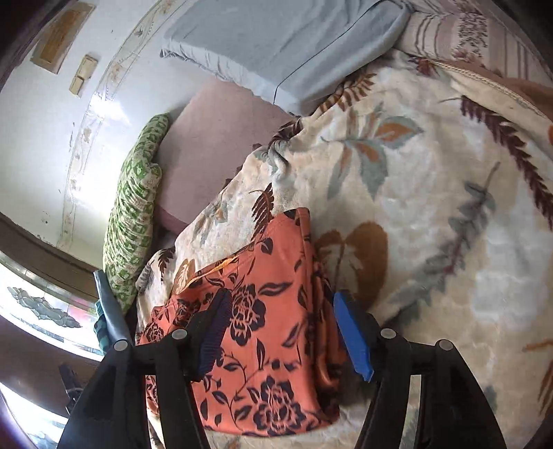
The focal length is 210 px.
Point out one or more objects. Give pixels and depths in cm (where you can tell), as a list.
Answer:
- garment (277, 276): 21.0 cm
- window (45, 311)

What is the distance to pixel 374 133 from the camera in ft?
0.771

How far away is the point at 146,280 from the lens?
57.0 centimetres

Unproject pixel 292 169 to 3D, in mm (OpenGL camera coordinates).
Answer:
(20, 102, -316)

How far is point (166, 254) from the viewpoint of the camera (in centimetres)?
51.8

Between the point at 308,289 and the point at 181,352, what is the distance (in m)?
0.126

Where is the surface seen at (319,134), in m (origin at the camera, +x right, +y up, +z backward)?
(0.062, 0.157, -0.300)

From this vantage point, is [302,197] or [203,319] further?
[302,197]

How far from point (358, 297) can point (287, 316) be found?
0.070 meters

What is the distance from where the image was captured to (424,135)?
7.17 inches

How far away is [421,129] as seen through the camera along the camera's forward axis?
0.186m

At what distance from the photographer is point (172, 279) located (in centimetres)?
48.7

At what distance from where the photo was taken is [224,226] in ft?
1.319

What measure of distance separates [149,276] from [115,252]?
0.458 feet

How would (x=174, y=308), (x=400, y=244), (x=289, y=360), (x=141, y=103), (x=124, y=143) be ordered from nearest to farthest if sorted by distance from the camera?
(x=289, y=360), (x=400, y=244), (x=174, y=308), (x=141, y=103), (x=124, y=143)

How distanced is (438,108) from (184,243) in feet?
1.900

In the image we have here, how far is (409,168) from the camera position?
0.191 meters

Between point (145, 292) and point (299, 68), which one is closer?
point (299, 68)
